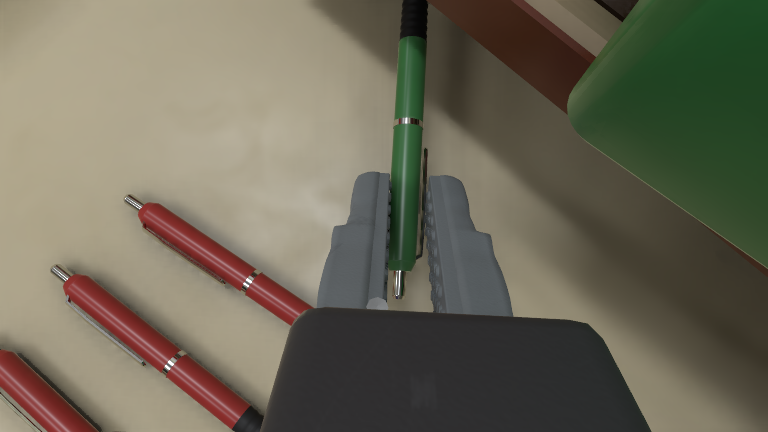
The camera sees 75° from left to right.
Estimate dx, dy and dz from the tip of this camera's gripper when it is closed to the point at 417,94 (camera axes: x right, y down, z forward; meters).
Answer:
(0.003, -0.035, 0.002)

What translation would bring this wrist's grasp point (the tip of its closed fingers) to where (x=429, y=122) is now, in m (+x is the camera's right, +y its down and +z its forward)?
(0.010, -0.031, 0.034)

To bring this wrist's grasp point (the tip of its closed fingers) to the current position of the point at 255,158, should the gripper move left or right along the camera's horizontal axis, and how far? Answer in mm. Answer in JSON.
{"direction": "left", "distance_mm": 59}

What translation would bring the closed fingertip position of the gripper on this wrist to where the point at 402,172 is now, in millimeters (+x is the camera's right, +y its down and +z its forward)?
(-2, -8, -3)

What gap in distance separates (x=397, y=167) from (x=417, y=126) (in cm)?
1.6

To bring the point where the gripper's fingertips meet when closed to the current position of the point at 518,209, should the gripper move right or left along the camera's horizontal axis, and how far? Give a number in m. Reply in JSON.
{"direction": "right", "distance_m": 0.045}

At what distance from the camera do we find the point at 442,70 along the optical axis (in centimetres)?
20.6

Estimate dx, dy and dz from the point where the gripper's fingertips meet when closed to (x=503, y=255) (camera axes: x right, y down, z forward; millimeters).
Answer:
(38, 22, 24)

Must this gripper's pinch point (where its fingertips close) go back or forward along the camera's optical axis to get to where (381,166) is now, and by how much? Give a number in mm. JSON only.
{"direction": "forward", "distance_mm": 31}

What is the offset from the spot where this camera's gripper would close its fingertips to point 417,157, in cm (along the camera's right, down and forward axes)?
(0.3, -1.3, -0.1)

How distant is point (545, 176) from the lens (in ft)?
0.651

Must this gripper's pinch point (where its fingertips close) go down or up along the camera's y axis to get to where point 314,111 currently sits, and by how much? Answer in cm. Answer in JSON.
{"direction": "up", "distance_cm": 3.6}

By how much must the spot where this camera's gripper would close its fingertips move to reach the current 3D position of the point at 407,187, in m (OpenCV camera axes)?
(0.000, -0.003, -0.004)

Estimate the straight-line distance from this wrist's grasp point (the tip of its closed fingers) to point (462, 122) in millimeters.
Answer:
52

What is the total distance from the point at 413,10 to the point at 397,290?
0.097 m

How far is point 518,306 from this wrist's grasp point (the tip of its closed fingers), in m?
0.063

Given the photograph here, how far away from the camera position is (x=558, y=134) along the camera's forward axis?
20.2cm

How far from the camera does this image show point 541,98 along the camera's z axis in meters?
0.204

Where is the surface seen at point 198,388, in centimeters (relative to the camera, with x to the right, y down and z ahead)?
(-6.5, 6.0, 17.4)
